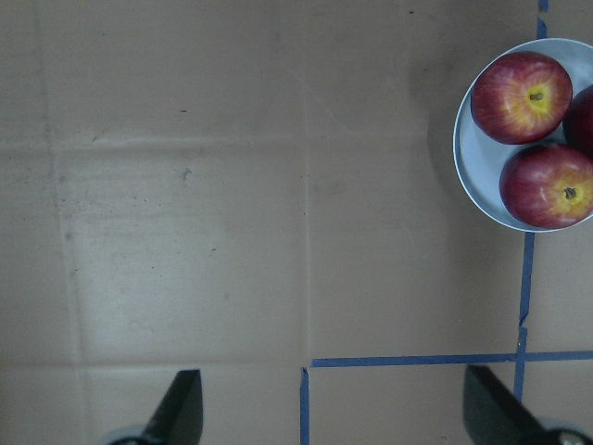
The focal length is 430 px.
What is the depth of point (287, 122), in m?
0.423
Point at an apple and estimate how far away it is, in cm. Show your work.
Location: (522, 95)
Edge pixels: (489, 65), (553, 129)
Size in pixels = √((553 − 489)² + (129 − 65)²) = 91 px
True size ≈ 7.7 cm
Distance = focal length × true size ÷ size in pixels = 430 × 7.7 ÷ 91 = 36.4 cm
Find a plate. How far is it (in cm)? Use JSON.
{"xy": [480, 158], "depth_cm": 42.3}
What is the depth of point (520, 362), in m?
0.472
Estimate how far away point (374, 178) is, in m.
0.434
